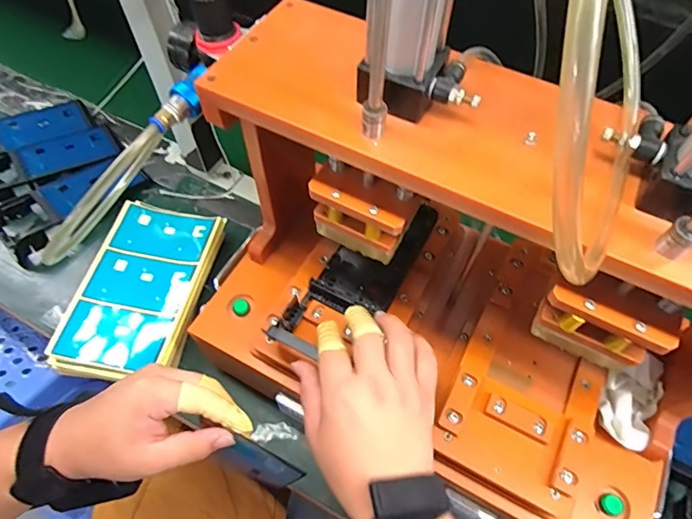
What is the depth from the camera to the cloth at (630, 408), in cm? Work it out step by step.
Opposite edges: (649, 353), (620, 445)
True span across the line of sight ≈ 8.7 cm
Span in pixels = sqrt((649 - 620)^2 + (445 - 353)^2) = 96 px
Focal length ≈ 470 px
Distance = focal length * true span / span in pixels = 470 * 8.7 / 96 = 42.6 cm
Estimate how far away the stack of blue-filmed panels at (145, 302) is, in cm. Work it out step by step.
Opposite edges: (165, 209), (103, 379)
True span across the line of sight ≈ 22.8 cm
Span in pixels = sqrt((165 - 103)^2 + (379 - 209)^2) = 181 px
Distance = focal length * true span / span in pixels = 470 * 22.8 / 181 = 59.2 cm
